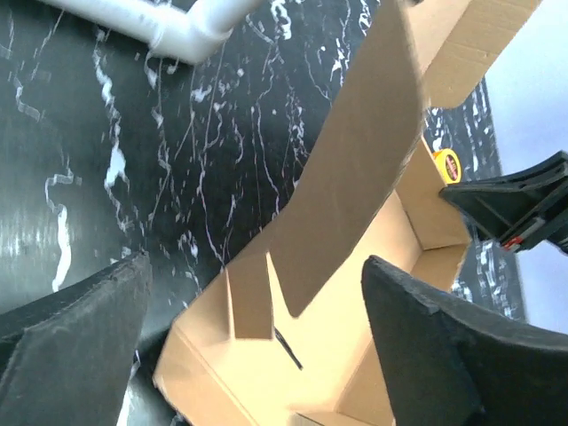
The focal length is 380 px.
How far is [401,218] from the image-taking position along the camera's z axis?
0.49 m

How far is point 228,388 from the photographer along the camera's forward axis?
292 millimetres

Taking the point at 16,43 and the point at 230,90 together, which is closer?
the point at 16,43

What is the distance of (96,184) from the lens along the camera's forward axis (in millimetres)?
253

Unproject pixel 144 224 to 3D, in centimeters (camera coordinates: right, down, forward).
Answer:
(-10.1, 0.8, 27.1)

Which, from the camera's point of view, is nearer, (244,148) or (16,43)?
(16,43)

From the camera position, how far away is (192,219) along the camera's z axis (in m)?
0.30

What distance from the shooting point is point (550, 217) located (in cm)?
39.1

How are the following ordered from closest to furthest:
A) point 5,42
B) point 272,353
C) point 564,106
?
1. point 5,42
2. point 272,353
3. point 564,106

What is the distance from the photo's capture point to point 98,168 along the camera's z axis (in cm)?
25.5

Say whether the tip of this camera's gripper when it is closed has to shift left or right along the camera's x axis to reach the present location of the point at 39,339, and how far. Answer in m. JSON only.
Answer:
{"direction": "left", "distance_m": 0.037}

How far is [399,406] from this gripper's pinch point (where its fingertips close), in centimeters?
6.9

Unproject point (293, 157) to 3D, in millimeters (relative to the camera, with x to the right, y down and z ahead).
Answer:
(9, -55, 383)

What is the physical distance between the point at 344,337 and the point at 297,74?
0.28 meters

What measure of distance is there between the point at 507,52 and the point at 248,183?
70.8 cm

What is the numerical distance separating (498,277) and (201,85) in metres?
0.58

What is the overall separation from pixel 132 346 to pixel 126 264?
0.03m

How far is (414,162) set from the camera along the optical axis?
45.7cm

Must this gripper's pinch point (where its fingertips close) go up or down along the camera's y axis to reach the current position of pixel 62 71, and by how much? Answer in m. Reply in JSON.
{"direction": "up", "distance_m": 0.115}

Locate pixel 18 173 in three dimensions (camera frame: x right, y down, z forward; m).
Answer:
(-0.162, -0.024, 0.223)

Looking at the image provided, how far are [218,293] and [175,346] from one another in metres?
0.06

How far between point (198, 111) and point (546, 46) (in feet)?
2.39

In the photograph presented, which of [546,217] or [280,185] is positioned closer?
[280,185]

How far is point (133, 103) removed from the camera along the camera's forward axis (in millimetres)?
280

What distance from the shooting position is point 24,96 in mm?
232

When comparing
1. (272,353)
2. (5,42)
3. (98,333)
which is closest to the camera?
(98,333)

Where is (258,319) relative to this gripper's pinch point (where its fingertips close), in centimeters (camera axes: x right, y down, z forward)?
(-0.7, 5.7, 12.6)
